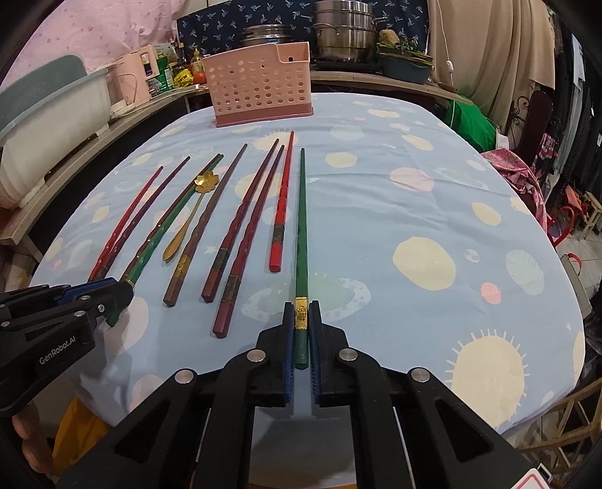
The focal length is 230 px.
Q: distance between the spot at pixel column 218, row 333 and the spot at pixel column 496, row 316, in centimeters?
roughly 17.6 cm
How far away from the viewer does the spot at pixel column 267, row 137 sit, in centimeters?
roughly 29.9 cm
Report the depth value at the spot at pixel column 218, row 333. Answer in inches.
roughly 4.7 in
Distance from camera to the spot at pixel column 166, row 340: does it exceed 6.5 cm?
yes
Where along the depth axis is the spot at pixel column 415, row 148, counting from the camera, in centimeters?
roughly 26.0 cm
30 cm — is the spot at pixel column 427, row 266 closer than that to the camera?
yes
